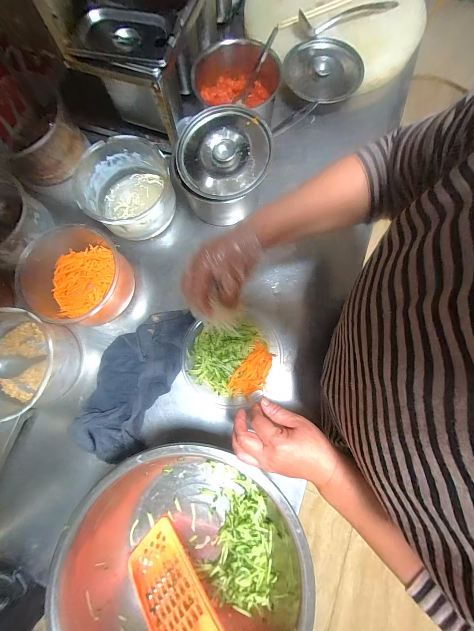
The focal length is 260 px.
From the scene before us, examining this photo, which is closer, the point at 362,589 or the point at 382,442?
the point at 382,442

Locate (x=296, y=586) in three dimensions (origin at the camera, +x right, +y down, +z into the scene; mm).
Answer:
(90, 412, 388)

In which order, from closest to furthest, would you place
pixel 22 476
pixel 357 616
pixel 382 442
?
pixel 382 442 → pixel 22 476 → pixel 357 616

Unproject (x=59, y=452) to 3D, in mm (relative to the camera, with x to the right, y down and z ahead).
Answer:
(-420, 326, 605)

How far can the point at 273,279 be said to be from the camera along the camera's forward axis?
0.515 metres

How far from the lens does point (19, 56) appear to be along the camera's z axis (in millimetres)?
433

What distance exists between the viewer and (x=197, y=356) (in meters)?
0.428

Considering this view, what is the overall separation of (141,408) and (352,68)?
0.851 m

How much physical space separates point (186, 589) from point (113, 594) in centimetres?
12.9

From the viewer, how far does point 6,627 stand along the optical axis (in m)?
0.412

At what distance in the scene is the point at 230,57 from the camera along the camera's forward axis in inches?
20.89

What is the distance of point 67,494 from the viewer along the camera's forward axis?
570mm

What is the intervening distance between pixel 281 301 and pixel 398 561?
38.2 centimetres

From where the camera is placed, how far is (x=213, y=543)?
1.445 feet

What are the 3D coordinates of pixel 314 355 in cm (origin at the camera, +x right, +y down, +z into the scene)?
(15.2, 7.9, 50.0)

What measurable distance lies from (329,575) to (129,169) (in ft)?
5.751

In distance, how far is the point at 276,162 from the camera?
563 millimetres

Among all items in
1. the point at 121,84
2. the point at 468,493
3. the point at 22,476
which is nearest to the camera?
the point at 468,493

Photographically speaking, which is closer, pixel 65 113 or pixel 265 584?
pixel 265 584

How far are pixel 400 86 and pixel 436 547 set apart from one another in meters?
0.874

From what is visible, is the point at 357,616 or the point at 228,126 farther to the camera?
the point at 357,616

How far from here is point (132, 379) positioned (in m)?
0.480

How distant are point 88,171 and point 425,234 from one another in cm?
56.0
